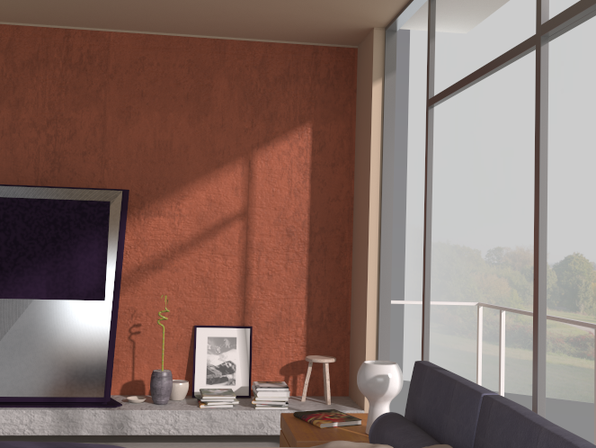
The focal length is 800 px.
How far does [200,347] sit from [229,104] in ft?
6.43

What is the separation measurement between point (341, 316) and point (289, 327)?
0.44 metres

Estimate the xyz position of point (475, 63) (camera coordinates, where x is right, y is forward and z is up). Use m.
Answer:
(5.23, 23.25, 4.72)

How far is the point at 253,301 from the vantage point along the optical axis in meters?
6.44

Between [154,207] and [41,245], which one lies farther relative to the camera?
[154,207]

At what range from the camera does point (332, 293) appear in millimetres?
6531

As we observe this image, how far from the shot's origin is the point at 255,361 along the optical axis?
21.1 feet

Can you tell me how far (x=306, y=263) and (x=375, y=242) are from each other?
75 centimetres

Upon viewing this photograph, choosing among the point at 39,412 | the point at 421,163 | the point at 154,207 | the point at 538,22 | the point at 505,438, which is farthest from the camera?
the point at 421,163

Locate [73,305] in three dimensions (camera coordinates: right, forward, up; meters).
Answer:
(-1.63, 5.82, -0.59)

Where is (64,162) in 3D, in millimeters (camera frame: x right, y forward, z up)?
(-1840, 6269, 485)

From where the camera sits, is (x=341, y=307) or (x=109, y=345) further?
(x=341, y=307)

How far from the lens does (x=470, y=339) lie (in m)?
23.0

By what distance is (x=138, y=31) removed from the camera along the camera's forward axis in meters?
6.38

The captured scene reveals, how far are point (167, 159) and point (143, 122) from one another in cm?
35

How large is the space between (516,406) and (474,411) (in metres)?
0.27

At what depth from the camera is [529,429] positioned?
94.6 inches

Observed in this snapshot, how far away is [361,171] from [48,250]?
2.45 m

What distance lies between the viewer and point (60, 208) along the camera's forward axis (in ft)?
19.2

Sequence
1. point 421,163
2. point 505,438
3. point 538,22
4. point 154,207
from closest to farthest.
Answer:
point 505,438 < point 538,22 < point 154,207 < point 421,163

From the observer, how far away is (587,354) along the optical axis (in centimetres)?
2131

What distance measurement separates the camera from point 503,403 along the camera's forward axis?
264 centimetres

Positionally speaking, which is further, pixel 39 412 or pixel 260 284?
pixel 260 284
